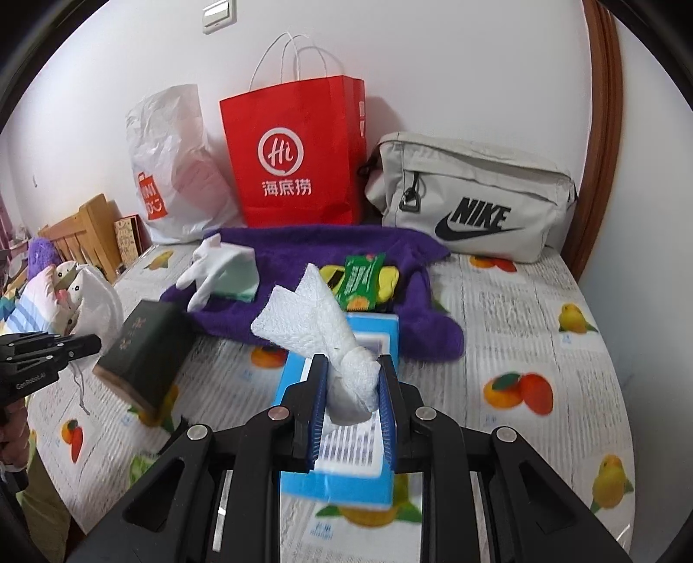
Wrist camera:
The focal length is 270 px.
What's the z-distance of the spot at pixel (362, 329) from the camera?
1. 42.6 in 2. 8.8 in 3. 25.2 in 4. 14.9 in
2. 8.8 in
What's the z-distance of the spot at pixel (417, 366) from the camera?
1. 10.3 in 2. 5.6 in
1. 10.3 in
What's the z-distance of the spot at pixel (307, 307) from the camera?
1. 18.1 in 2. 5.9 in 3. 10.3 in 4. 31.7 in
2. 5.9 in
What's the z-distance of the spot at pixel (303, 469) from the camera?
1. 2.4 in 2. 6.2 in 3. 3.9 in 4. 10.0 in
1. 2.4 in
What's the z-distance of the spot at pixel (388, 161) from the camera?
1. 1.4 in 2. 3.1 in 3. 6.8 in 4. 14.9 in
4. 14.9 in
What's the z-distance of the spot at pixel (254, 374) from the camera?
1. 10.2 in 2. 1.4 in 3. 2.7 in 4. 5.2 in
1. 10.2 in
